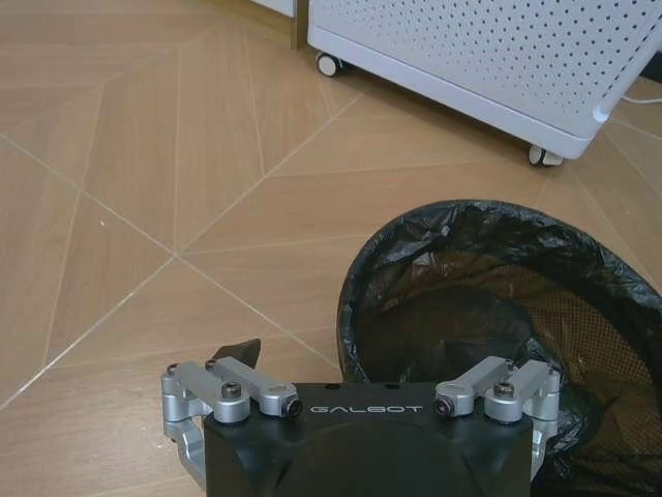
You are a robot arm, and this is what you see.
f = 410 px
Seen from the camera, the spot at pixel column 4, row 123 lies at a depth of 29.0 in.
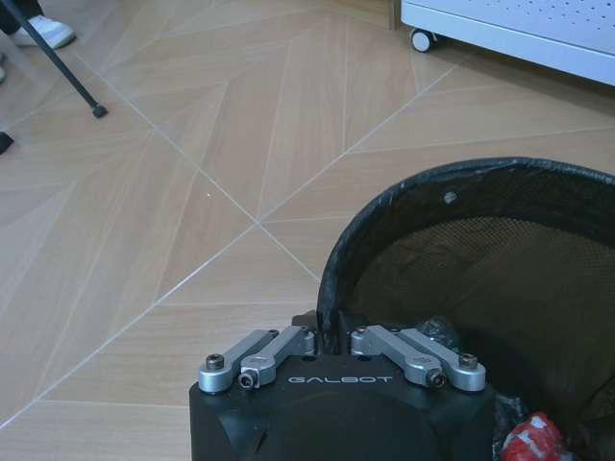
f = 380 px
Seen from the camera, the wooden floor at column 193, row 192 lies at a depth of 28.8 in.
